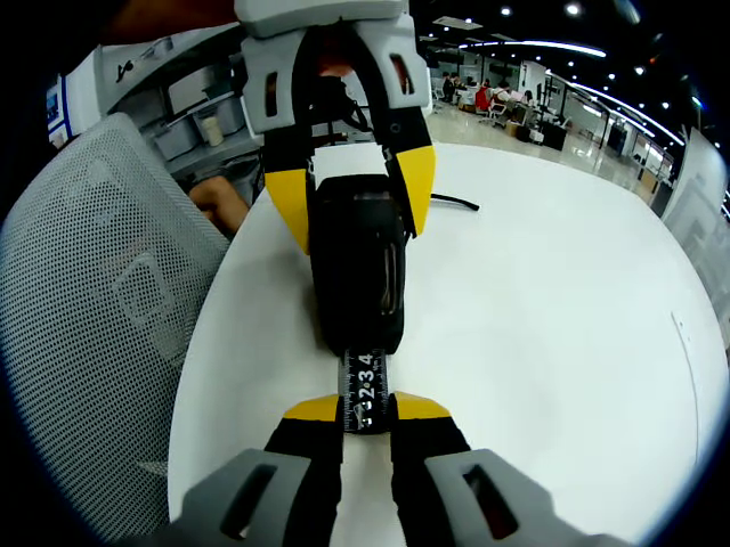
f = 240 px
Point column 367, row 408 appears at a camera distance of 10.5 cm.
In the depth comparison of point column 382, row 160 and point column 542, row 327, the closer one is point column 542, row 327.
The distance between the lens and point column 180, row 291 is 16.6 cm.
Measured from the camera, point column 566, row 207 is 26.7 cm away.
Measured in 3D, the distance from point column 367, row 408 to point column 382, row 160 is 35.1 cm.
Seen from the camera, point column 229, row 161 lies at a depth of 126.5 cm.
